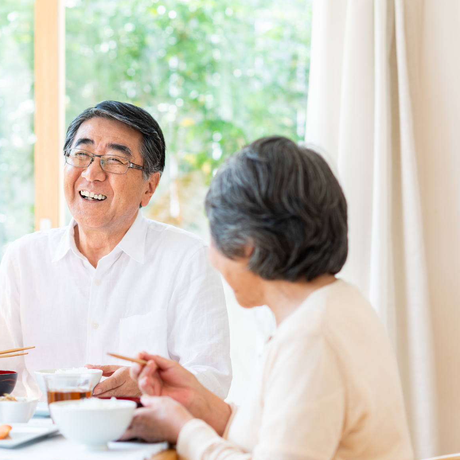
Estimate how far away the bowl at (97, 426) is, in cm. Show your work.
Edge pixels: (49, 409), (135, 409)
Physical size ~ 12.0 cm
Size in the image = 135 - 49 = 86 px
Focal length ~ 1870 px
Depth = focal length * physical size / size in the image = 1870 * 12.0 / 86 = 260.9 cm
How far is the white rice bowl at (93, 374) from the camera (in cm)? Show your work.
Edge pixels: (35, 379), (102, 376)
Physical size ~ 11.7 cm
Size in the image = sqrt((102 - 35)**2 + (379 - 376)**2) = 67 px
Depth = focal length * physical size / size in the image = 1870 * 11.7 / 67 = 326.6 cm
